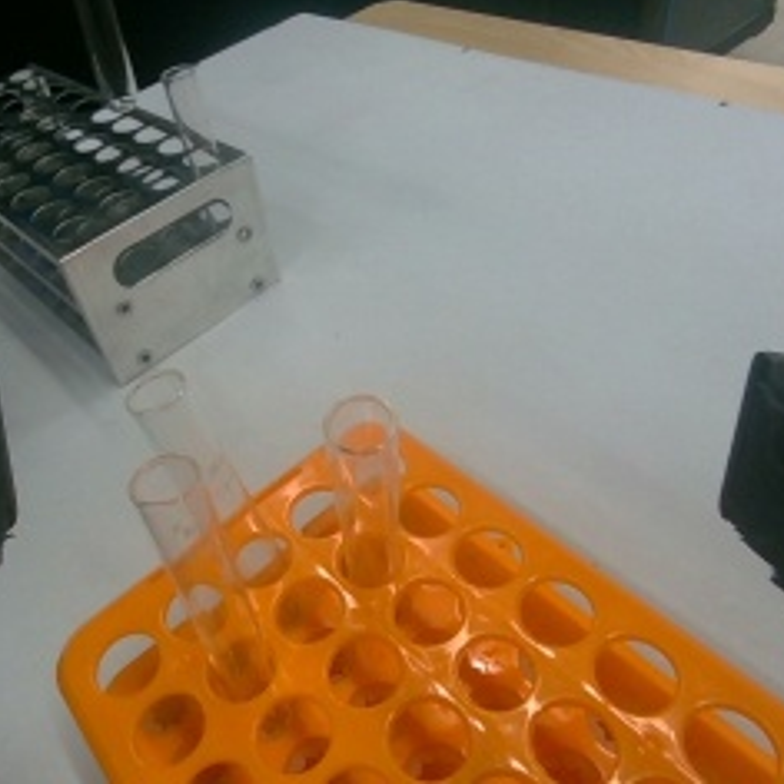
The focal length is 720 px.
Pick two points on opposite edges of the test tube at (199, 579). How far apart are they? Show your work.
Physical size ~ 1.3 cm
Endpoints: (177, 589), (232, 565)
Apparent size = sqrt((232 - 177)**2 + (589 - 565)**2) = 60 px
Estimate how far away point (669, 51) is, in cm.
52.6
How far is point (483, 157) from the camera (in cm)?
43.0
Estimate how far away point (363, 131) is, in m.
0.483
